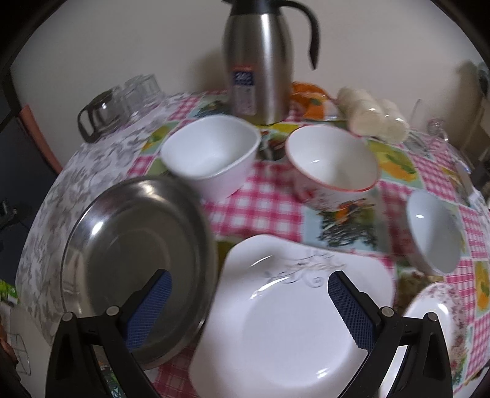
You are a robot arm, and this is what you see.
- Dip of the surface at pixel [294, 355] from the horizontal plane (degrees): 1
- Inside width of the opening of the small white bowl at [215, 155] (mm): 106
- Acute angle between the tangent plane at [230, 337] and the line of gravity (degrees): 49
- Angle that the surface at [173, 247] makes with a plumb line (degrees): 89
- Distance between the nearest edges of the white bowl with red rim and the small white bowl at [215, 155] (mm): 30
